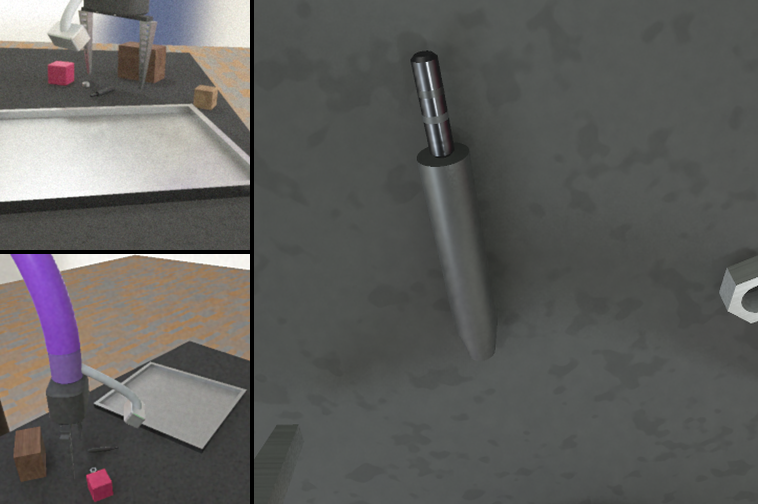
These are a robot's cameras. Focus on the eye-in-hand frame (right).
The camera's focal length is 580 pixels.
Q: what depth is the spot at (731, 354) at
A rough figure will do.
A: 11 cm
Q: Need the camera-distance difference: the spot at (354, 240) minus the spot at (431, 15). A rough figure will do.
A: 2 cm
Q: Find the distance between the spot at (656, 283) and the camera. A rough figure will do.
A: 10 cm
Q: Any idea how far the spot at (731, 354) is from the spot at (354, 240)? A rough figure will do.
A: 7 cm
Q: Between the spot at (431, 15) and the spot at (709, 33), what's the distance? A rough figure will do.
A: 4 cm
